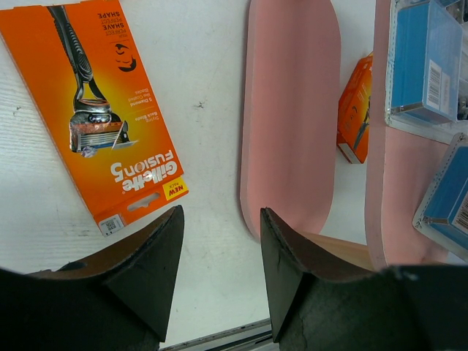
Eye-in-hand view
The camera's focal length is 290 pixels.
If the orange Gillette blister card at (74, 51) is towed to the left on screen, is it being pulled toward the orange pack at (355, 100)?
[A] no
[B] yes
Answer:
A
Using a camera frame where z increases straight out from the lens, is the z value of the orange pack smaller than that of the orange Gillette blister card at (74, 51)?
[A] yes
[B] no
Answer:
B
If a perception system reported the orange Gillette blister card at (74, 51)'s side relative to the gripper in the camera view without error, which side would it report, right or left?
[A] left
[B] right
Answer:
A
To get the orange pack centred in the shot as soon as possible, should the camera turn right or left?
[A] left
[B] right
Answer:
B
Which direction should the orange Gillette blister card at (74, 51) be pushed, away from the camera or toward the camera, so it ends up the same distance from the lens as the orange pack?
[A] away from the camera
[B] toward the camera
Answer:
A
